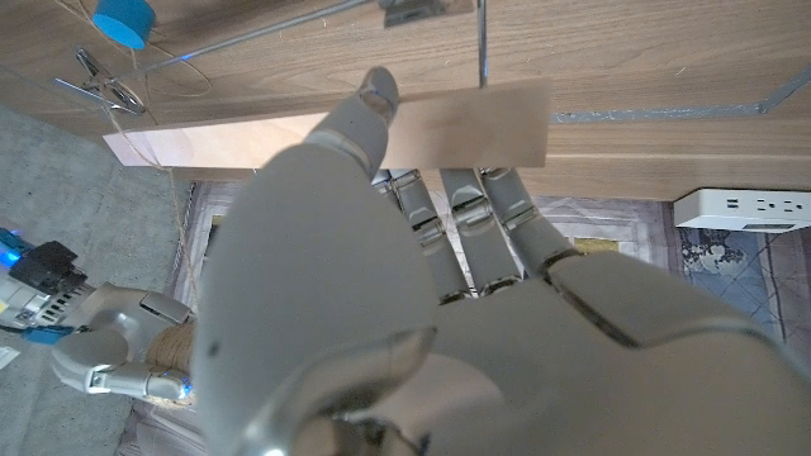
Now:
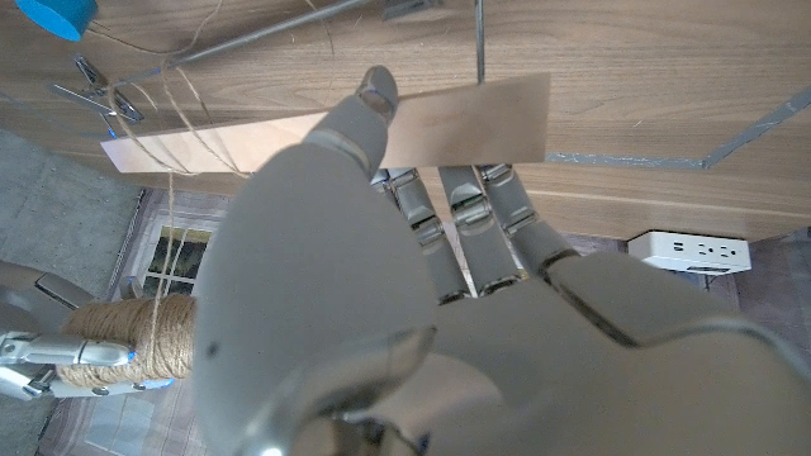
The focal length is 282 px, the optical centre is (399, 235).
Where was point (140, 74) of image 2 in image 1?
[190, 73]
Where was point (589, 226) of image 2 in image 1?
[630, 188]
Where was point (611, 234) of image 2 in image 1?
[655, 196]
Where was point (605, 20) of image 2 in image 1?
out of view
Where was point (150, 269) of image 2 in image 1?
[205, 254]
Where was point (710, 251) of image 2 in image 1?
[771, 207]
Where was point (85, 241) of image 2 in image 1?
[151, 232]
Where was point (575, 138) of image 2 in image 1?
[611, 94]
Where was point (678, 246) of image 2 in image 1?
[732, 203]
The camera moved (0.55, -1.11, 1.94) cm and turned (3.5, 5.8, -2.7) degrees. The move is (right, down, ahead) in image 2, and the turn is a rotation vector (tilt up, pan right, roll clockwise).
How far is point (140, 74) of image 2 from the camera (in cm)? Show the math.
In image 1: (190, 73)
Lens distortion: small, but non-square pixels can throw off triangulation
Depth by eye: about 35.8 cm
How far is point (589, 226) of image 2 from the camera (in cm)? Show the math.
In image 1: (630, 188)
Lens distortion: small
Without the rotation = (630, 188) rotated by (-3.5, -5.8, 2.7) degrees = (586, 218)
Disparity in y = 218 - 226 = -8 px, too small to triangulate
Depth by eye: about 52.8 cm
